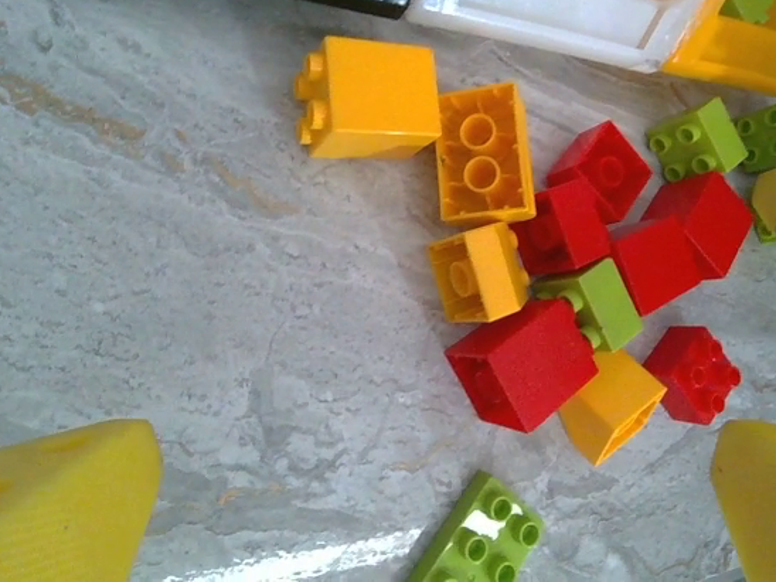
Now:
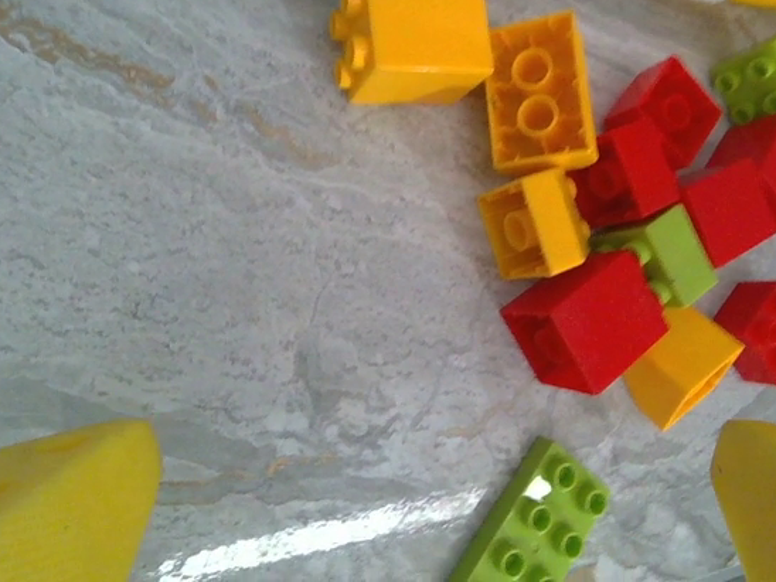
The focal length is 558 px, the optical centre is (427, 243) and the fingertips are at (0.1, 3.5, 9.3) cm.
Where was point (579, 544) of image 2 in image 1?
[512, 574]
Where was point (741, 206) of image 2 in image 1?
[666, 259]
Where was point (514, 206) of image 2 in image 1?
[458, 255]
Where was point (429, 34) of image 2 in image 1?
[383, 101]
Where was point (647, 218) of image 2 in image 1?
[580, 269]
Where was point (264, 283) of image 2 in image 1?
[222, 323]
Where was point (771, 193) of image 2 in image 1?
[693, 247]
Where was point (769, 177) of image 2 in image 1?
[691, 233]
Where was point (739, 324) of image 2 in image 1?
[667, 367]
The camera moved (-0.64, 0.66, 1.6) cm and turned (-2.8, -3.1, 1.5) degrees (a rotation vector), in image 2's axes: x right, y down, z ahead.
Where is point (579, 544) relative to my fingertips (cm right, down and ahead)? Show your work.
In image 1: (512, 574)
Lens distortion: small
With the camera's turn undone = (512, 574) rotated by (2.8, 3.1, -1.5) degrees = (549, 539)
Disparity in x = 549 - 579 = -30 px
Pixels from centre = 549 - 427 = 122 px
Depth = (focal length * move right - pixels from centre * move ahead) / disparity = (558 * (-0.64) - 122 * 1.6) / (-30) = (-357.12 - 195.2) / (-30) = -552.32 / (-30) = 18.4 cm
Right of the camera: about 5.1 cm
Down from the camera: about 10.1 cm
Offset = (right, down, depth) - fingertips = (5.1, 10.1, 18.4) - (0.1, 3.5, 9.3) = (5.0, 6.6, 9.1) cm
Would closing now pinch that exact spot? no
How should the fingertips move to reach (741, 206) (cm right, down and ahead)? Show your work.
In image 1: (666, 259)
Lens distortion: small
With the camera's turn undone = (666, 259) rotated by (2.8, 3.1, -1.5) degrees = (703, 225)
Disparity in x = 703 - 741 = -38 px
Pixels from centre = 703 - 427 = 276 px
Depth = (focal length * move right - pixels from centre * move ahead) / disparity = (558 * (-0.64) - 276 * 1.6) / (-38) = (-357.12 - 441.6) / (-38) = -798.72 / (-38) = 21.0 cm
Right of the camera: about 12.0 cm
Down from the camera: about -1.4 cm
Offset = (right, down, depth) - fingertips = (12.0, -1.4, 21.0) - (0.1, 3.5, 9.3) = (11.9, -4.9, 11.7) cm
Would closing now pinch that exact spot? no
